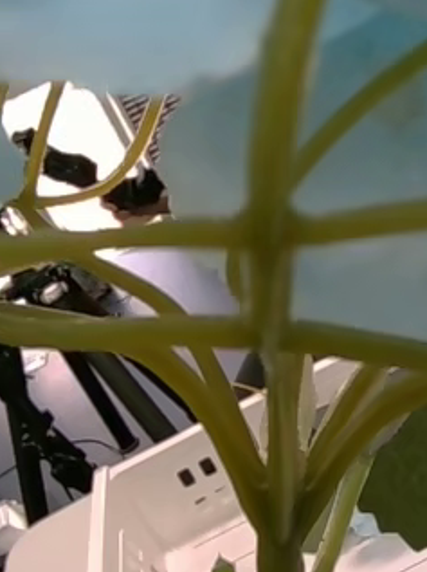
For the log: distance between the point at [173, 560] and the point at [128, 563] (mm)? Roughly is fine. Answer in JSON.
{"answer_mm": 96}

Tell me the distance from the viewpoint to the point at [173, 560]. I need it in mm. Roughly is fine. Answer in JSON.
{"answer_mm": 734}

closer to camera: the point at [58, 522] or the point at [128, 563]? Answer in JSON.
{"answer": "point at [128, 563]"}

